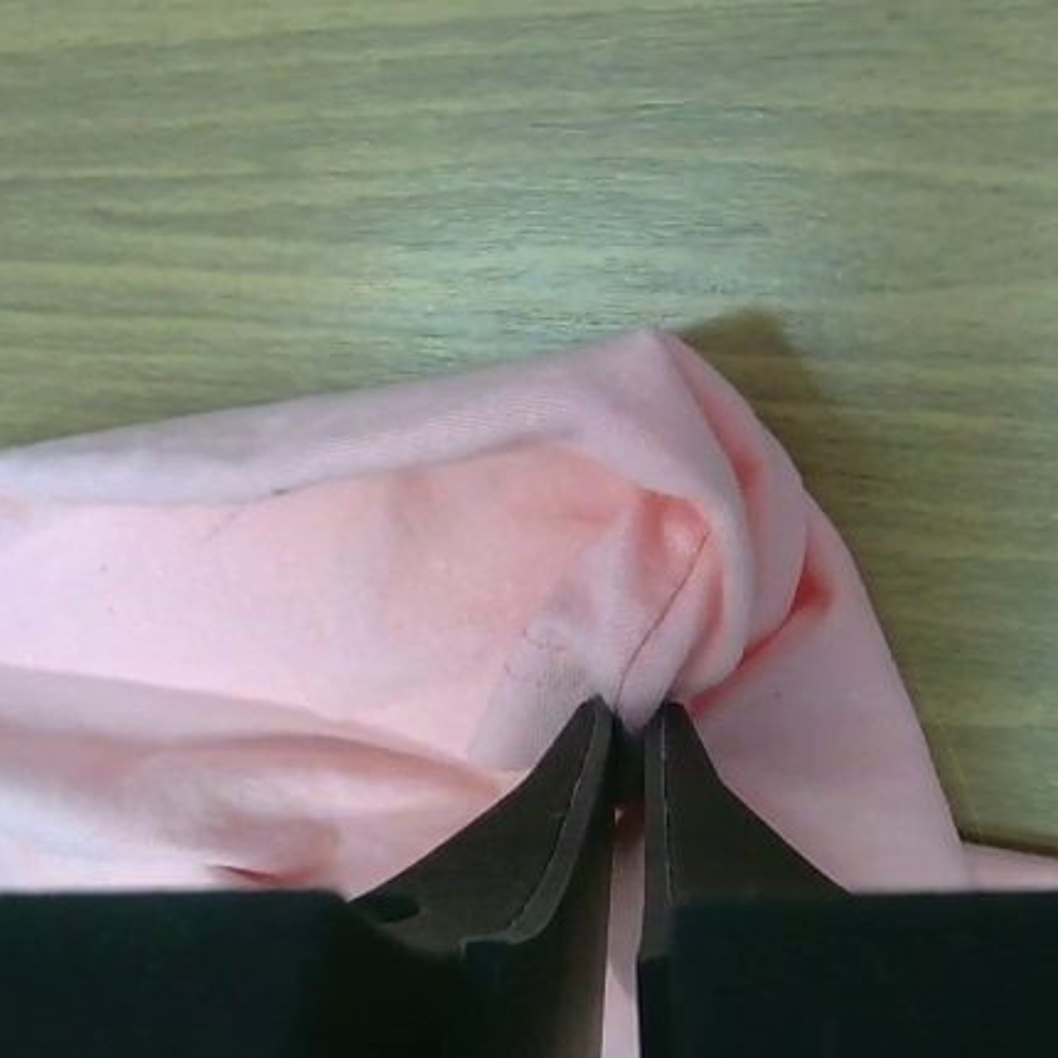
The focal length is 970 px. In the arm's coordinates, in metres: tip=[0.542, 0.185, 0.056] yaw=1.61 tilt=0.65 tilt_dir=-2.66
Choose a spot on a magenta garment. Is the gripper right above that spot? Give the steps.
Magenta garment: at (262, 645)
Where the gripper would land: (695, 650)
Gap right in the picture: about -0.092 m
Gap up in the picture: about -0.005 m
Picture right, in the arm's axes = (cos(yaw), sin(yaw)) = (cos(1.61), sin(1.61)) = (-0.039, 0.999)
Picture up, in the arm's axes = (-sin(yaw), cos(yaw)) = (-0.999, -0.039)
Move = gap right * picture right + gap up * picture up = -0.092 * (-0.039, 0.999) + (-0.005) * (-0.999, -0.039) = (0.009, -0.092) m
Goal = tip + move = (0.542, 0.185) + (0.009, -0.092) = (0.551, 0.093) m
Distance to move = sqrt(0.009^2 + (-0.092)^2) = 0.092 m
Lined up (within 0.02 m)? 0.092 >= 0.02, so no
